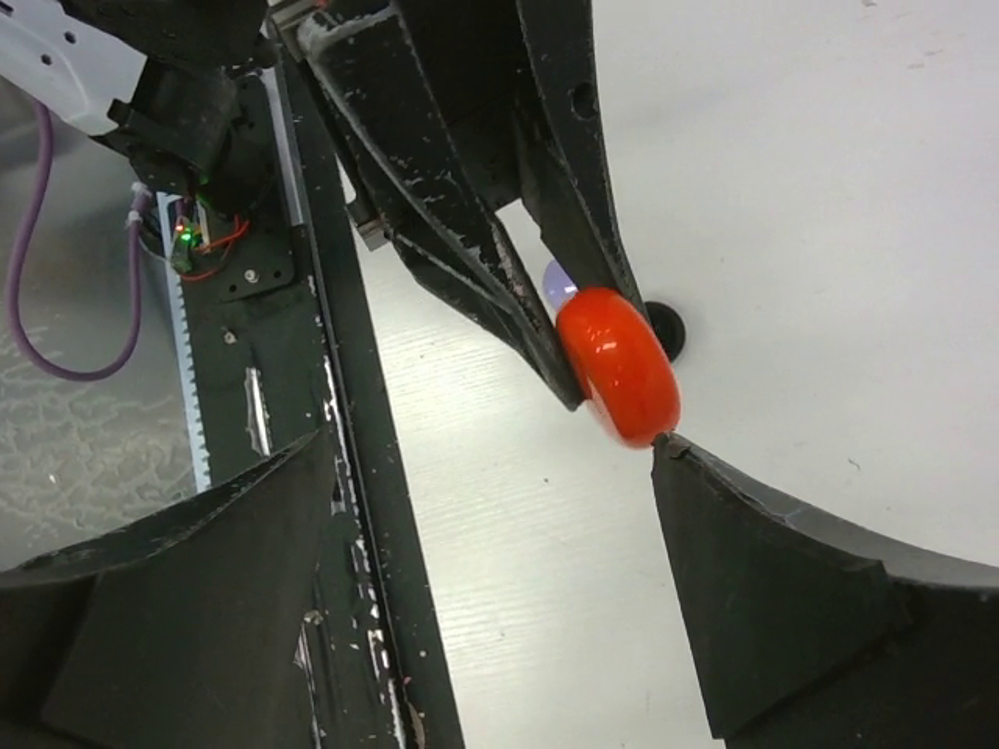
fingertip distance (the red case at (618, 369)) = 4 cm
